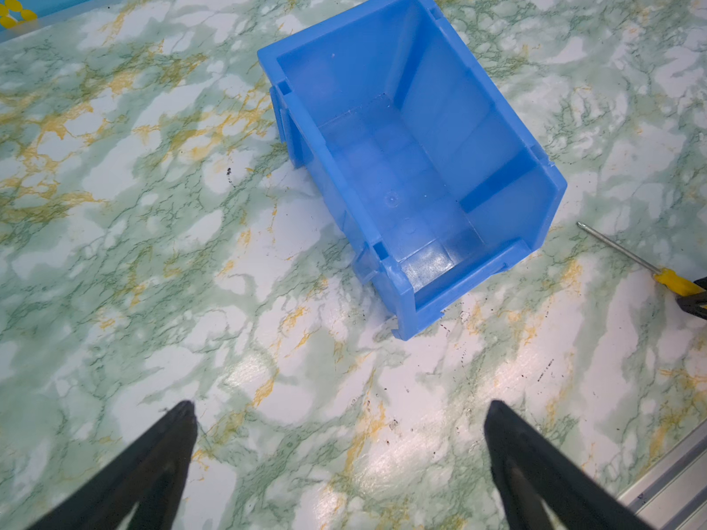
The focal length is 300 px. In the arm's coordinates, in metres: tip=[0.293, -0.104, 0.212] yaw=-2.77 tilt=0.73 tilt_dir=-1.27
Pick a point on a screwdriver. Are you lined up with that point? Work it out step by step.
Screwdriver: at (663, 274)
Spot straight below the gripper: (314, 365)
Offset right in the image ≈ 0.380 m
Offset up in the image ≈ 0.082 m
Image right, in the arm's axes = (cos(yaw), sin(yaw)) = (cos(-2.77), sin(-2.77)) = (-0.932, -0.363)
Image up, in the arm's axes = (-sin(yaw), cos(yaw)) = (0.363, -0.932)
Move = offset right × image right + offset up × image up = 0.380 × (-0.932, -0.363) + 0.082 × (0.363, -0.932) = (-0.324, -0.214) m
Target = tip + move = (0.293, -0.104) + (-0.324, -0.214) = (-0.031, -0.318) m
Length of the move = √((-0.324)² + (-0.214)²) = 0.388 m
Lined up (within 0.02 m)? 0.388 ≥ 0.02, so no
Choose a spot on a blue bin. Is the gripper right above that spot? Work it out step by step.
Blue bin: at (439, 183)
Spot straight below the gripper: (314, 365)
Offset right in the image ≈ 0.140 m
Offset up in the image ≈ 0.180 m
Image right, in the arm's axes = (cos(yaw), sin(yaw)) = (cos(-2.77), sin(-2.77)) = (-0.932, -0.363)
Image up, in the arm's axes = (-sin(yaw), cos(yaw)) = (0.363, -0.932)
Move = offset right × image right + offset up × image up = 0.140 × (-0.932, -0.363) + 0.180 × (0.363, -0.932) = (-0.065, -0.219) m
Target = tip + move = (0.293, -0.104) + (-0.065, -0.219) = (0.228, -0.323) m
Length of the move = √((-0.065)² + (-0.219)²) = 0.228 m
Lined up (within 0.02 m)? 0.228 ≥ 0.02, so no
